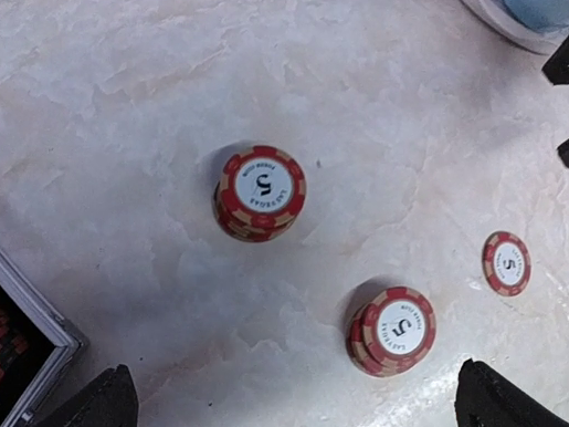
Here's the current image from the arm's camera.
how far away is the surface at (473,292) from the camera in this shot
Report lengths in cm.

I'd estimate 20.2 centimeters.

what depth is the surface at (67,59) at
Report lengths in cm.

It's about 19.3 centimeters away.

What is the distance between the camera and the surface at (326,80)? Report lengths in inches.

I'd estimate 8.7 inches.

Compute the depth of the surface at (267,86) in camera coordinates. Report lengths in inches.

It's 8.3 inches away.

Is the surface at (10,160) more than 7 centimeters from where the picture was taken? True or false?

true

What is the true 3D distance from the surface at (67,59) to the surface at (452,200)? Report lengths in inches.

Straight line: 9.5 inches.

